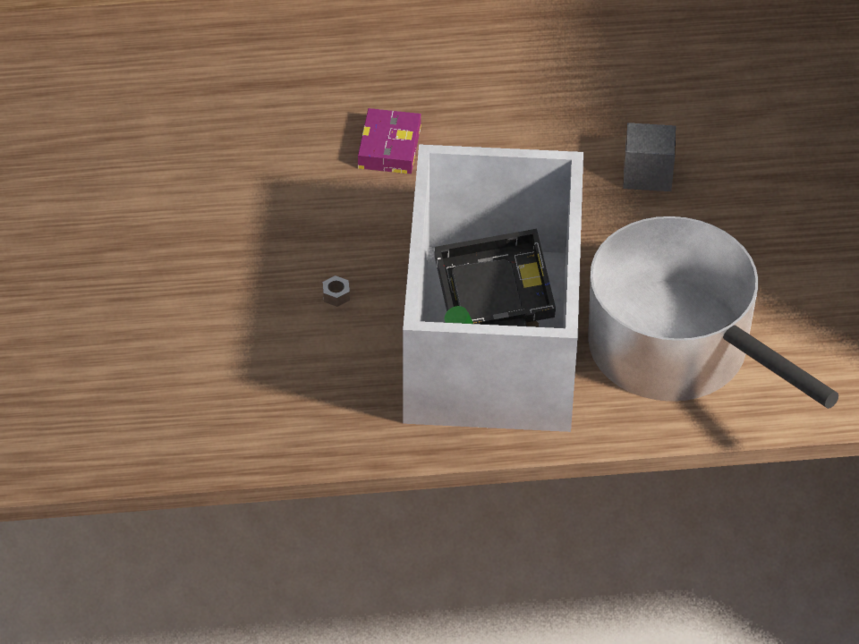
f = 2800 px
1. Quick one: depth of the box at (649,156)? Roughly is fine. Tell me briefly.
Maybe 355 cm.
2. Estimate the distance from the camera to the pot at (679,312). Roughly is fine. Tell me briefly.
Approximately 345 cm.
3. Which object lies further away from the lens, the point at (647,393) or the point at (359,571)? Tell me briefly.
The point at (359,571), it's more distant.
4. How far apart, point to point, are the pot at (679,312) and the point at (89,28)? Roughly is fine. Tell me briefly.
Best guess: 92 cm.
